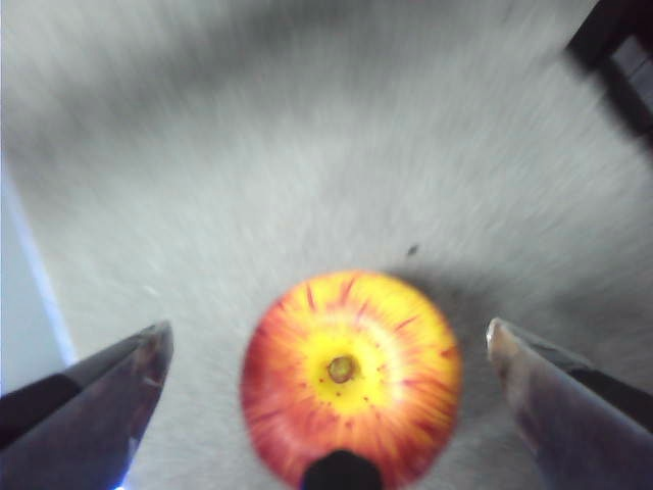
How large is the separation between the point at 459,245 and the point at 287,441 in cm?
10.8

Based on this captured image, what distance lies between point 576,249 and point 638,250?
2.4 centimetres

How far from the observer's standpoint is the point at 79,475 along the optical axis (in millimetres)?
90

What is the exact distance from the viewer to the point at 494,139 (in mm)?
200

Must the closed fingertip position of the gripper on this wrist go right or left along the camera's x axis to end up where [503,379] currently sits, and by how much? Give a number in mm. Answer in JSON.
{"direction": "right", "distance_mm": 46}

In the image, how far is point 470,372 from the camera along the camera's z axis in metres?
0.182

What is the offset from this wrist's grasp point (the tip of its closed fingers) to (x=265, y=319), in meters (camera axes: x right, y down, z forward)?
(-0.020, -0.004, 0.002)

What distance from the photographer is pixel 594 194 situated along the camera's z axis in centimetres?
19.2

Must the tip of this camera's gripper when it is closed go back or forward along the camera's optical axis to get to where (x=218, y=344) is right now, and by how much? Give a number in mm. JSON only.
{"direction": "forward", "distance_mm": 58}

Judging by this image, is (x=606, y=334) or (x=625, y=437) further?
(x=606, y=334)

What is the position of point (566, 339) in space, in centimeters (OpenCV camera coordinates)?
(9.1, 3.8, 18.2)

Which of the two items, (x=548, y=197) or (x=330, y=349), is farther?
(x=548, y=197)

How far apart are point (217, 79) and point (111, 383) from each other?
158mm

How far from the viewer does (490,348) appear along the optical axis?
136 millimetres

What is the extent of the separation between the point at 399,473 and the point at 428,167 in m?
0.125

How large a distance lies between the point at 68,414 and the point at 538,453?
0.338 ft

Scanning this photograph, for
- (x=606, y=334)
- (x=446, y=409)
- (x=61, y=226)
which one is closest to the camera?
(x=446, y=409)

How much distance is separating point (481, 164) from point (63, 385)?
0.170 m

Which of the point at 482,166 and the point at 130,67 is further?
the point at 130,67

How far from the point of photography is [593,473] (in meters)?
0.092

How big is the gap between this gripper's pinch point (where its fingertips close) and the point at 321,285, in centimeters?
1.4

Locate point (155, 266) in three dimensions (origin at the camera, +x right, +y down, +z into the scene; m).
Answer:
(-0.078, 0.010, 0.201)

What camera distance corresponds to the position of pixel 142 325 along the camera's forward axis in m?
0.197

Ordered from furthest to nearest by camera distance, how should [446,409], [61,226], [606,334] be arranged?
[61,226] → [606,334] → [446,409]

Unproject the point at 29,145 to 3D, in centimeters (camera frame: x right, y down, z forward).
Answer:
(-14.3, -4.6, 21.7)

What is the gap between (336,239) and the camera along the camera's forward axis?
7.73 inches

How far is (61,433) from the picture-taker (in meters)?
0.084
